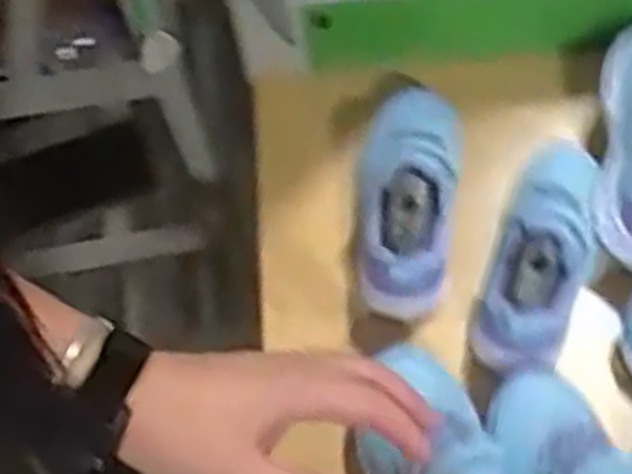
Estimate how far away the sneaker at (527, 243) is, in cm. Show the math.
Edge pixels: (578, 145), (503, 372)
Real size across the view ≈ 15.6 cm
Size in pixels = √((578 − 503)² + (372 − 145)²) = 239 px
Focal length ≈ 1010 px
Distance = focal length × real size / size in pixels = 1010 × 15.6 / 239 = 65.9 cm
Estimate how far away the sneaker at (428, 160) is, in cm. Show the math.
Edge pixels: (420, 87), (386, 316)
Real size across the view ≈ 15.9 cm
Size in pixels = √((420 − 386)² + (316 − 87)²) = 232 px
Distance = focal length × real size / size in pixels = 1010 × 15.9 / 232 = 69.2 cm
